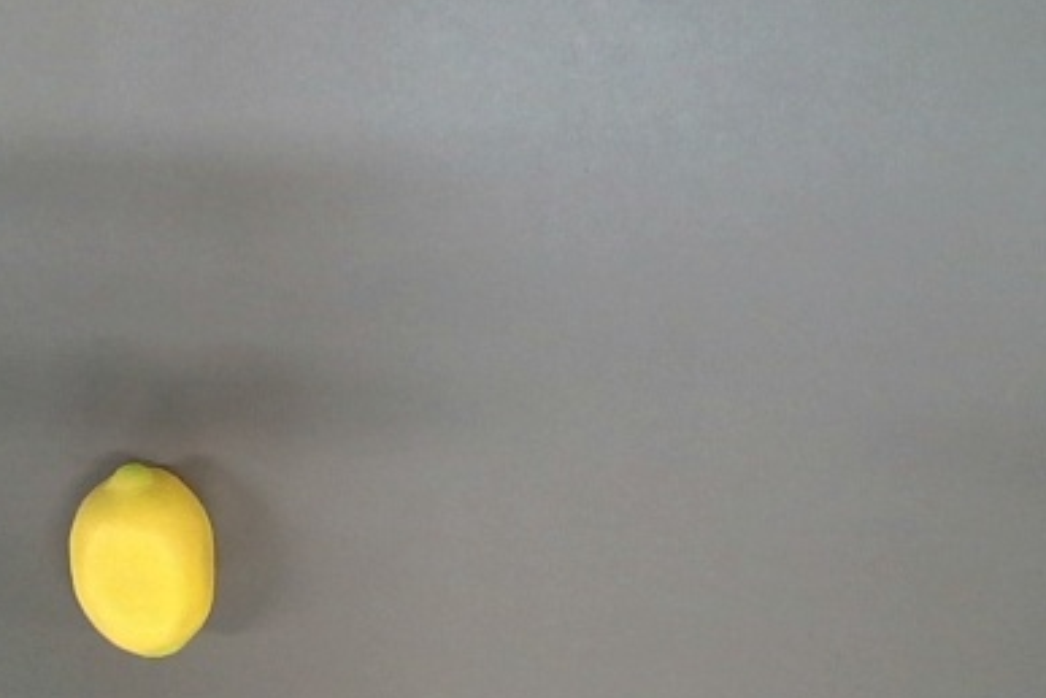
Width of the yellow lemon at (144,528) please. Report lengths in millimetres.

60 millimetres

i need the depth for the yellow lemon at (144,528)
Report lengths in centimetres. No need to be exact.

45 centimetres

